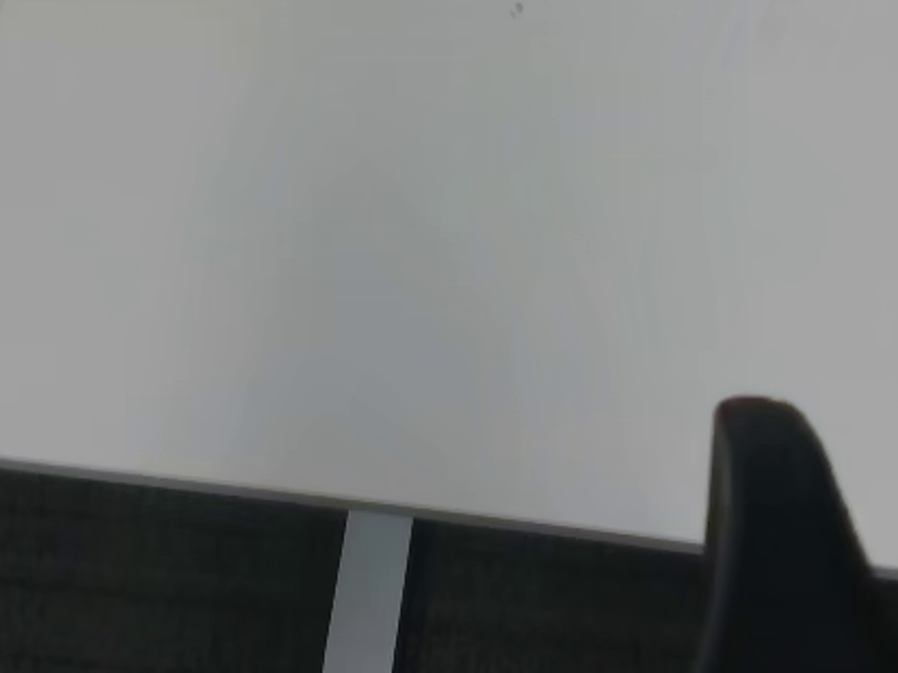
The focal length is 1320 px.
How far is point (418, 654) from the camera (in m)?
1.351
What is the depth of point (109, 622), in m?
1.364
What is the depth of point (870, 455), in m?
0.478
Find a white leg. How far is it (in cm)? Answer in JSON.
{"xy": [364, 611], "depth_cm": 135.1}
